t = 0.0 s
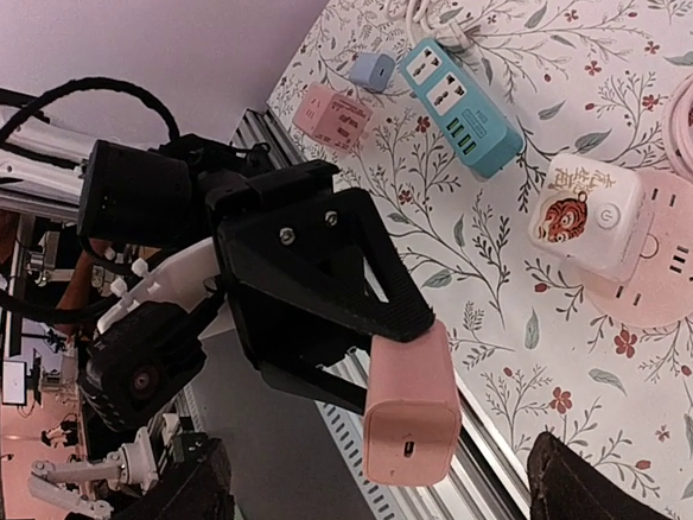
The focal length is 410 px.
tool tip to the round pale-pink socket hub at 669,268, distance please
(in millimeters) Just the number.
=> 211
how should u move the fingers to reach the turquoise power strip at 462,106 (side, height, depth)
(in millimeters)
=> right by 76, up by 65, forward by 285
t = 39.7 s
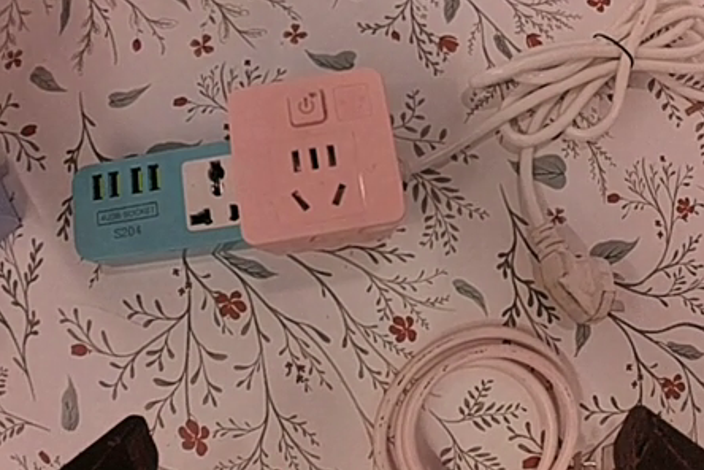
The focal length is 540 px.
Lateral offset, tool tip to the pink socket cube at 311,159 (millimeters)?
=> left by 25
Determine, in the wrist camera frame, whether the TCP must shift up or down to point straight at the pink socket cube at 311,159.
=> up
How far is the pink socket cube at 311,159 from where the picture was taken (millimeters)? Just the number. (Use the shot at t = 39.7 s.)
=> 190
